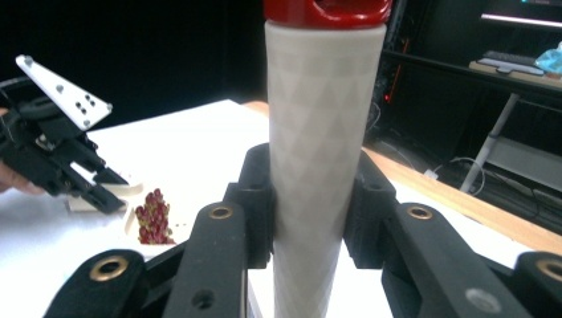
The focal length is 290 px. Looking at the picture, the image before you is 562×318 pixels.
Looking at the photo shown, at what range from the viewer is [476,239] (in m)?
0.360

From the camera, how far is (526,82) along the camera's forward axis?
0.861 m

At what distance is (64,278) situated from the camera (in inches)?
10.54

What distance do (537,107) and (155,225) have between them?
161.3 cm

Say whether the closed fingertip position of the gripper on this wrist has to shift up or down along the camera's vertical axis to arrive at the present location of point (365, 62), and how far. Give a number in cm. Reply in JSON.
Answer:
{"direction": "up", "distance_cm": 2.7}

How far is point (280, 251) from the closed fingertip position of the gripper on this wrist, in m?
0.032

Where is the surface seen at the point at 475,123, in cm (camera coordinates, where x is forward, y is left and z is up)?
(150.1, -102.1, 18.3)

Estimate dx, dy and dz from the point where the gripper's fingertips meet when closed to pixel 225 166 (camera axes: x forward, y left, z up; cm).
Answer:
(34.1, 9.5, -0.5)

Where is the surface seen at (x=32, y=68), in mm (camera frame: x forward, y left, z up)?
(236, 205, 75)

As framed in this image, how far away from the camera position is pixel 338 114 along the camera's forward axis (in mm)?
65

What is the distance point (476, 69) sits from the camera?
3.187 ft

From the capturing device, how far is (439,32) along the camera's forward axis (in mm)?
1666

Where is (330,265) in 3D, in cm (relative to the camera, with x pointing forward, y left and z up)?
(9.4, -1.6, -3.5)

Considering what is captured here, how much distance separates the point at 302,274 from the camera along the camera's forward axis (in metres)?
0.092

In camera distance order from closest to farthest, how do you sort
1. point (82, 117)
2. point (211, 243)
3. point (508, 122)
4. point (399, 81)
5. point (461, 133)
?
1. point (211, 243)
2. point (82, 117)
3. point (508, 122)
4. point (461, 133)
5. point (399, 81)

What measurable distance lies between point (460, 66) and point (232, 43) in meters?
0.954

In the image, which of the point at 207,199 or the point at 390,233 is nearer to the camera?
the point at 390,233

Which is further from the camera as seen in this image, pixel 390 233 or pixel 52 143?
pixel 52 143

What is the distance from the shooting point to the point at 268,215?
0.081m

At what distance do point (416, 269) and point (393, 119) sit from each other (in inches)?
83.00

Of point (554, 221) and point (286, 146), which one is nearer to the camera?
point (286, 146)

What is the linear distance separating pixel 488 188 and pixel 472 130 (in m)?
0.397

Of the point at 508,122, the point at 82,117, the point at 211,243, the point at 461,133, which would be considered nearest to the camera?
the point at 211,243

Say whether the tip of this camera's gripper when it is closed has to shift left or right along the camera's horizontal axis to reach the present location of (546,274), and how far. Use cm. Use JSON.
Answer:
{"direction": "right", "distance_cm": 4.3}

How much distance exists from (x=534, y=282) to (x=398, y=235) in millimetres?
25

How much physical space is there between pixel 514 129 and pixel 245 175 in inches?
66.50

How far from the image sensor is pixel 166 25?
1131mm
